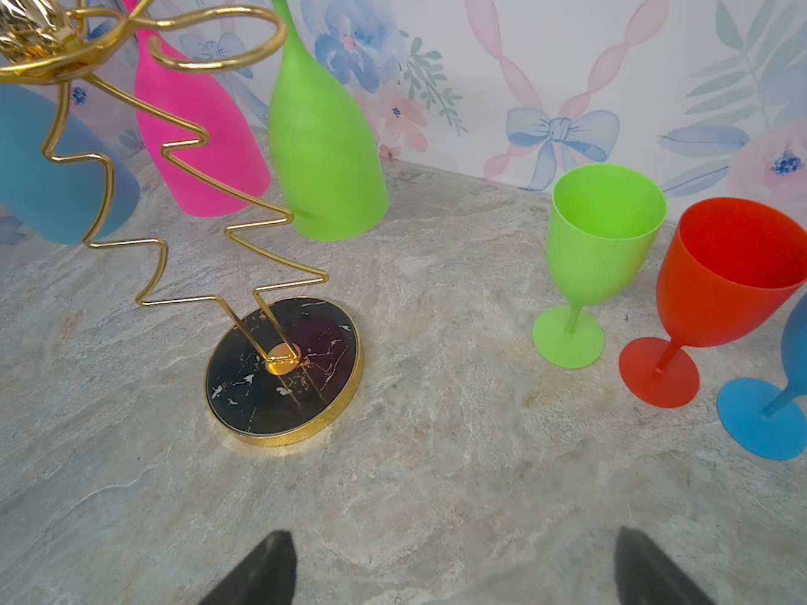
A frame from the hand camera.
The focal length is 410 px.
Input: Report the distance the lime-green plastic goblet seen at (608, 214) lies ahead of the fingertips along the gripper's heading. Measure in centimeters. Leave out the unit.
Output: 27.9
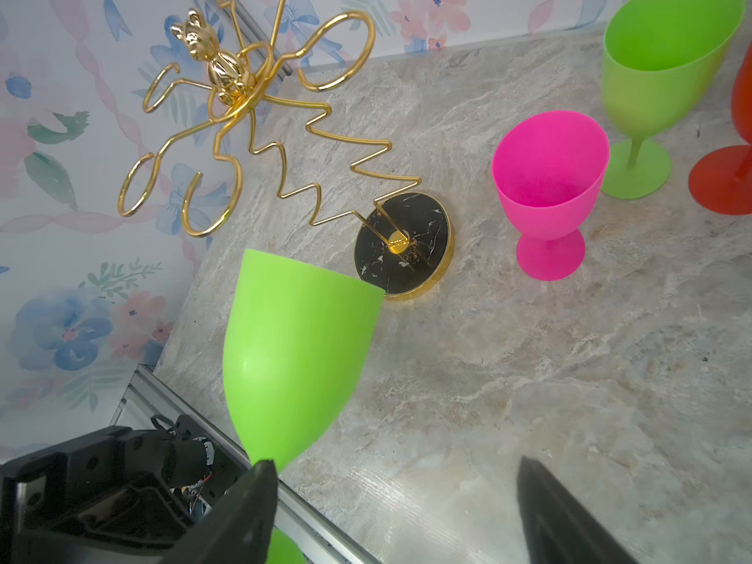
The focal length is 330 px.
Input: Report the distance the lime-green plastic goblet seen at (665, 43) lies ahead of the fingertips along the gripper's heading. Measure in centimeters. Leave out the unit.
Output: 27.2
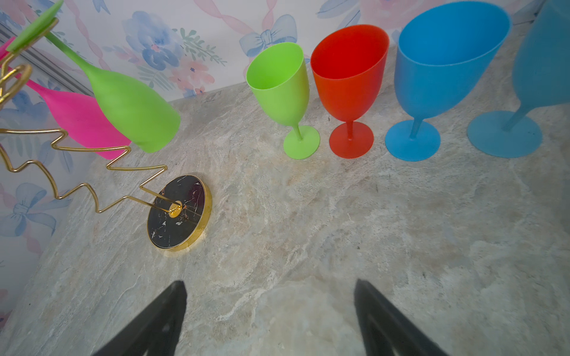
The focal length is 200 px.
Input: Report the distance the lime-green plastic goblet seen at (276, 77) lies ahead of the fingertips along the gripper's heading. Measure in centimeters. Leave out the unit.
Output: 28.2
